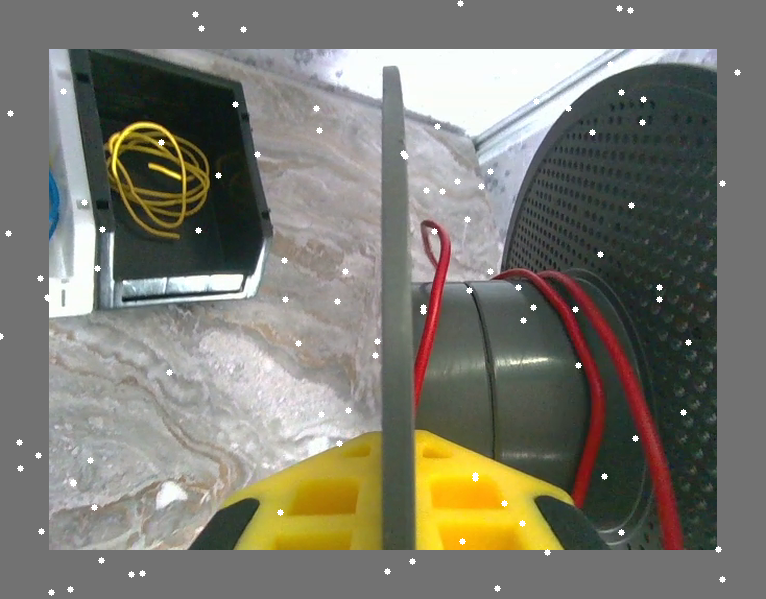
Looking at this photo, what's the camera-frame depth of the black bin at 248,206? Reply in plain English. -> I'd say 34.0cm.
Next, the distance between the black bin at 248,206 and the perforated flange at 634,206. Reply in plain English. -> Estimated: 29.6cm.
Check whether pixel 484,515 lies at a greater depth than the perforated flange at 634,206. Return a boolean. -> False
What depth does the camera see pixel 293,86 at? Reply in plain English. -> I'd estimate 49.7cm.
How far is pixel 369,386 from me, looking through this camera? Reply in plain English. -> Its depth is about 45.9cm.
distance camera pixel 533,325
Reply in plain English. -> Around 12.5cm.
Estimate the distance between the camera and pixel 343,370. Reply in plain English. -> It's 44.1cm away.
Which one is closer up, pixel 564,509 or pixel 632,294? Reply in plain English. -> Closer: pixel 564,509
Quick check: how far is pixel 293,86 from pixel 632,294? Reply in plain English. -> I get 49.7cm.
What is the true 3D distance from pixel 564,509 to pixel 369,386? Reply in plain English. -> Close to 40.7cm.
